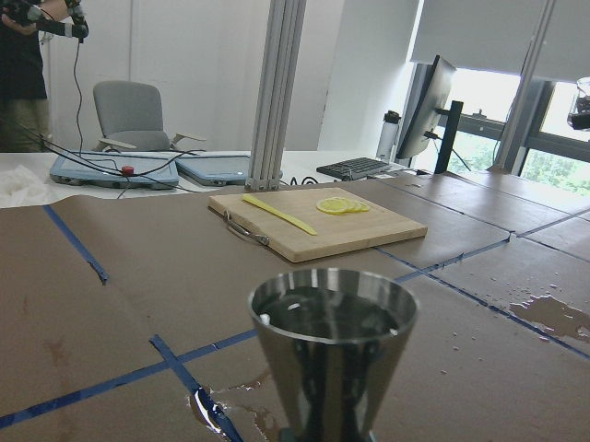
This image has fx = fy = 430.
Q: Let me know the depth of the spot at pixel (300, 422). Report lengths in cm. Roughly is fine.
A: approximately 18 cm
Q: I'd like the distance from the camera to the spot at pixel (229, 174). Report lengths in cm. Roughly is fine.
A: approximately 123 cm
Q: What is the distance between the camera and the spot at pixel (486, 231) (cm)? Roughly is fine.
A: approximately 89 cm
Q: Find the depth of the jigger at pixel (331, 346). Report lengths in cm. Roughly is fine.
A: approximately 16 cm
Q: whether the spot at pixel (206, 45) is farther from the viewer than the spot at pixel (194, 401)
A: yes
